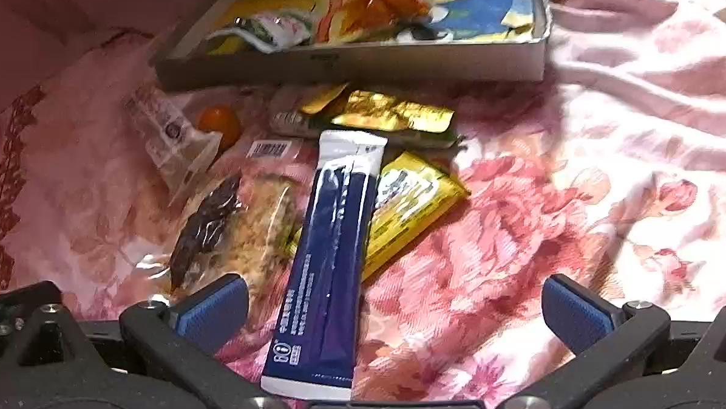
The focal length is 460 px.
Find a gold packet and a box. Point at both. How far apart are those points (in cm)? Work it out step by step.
Gold packet: pixel (414, 192), depth ≈ 28.0 cm
Box: pixel (431, 61), depth ≈ 33.2 cm
Difference in the image plane ≈ 9.6 cm
Depth difference = 33.2 − 28.0 = 5.2 cm
Total distance = √(difference in the image plane² + depth difference²) = √(9.6² + 5.2²) = 10.9 cm
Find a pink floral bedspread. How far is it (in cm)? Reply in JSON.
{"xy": [671, 170], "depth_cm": 28.0}
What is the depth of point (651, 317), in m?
0.080
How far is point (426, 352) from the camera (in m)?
0.211
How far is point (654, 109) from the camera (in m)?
0.326
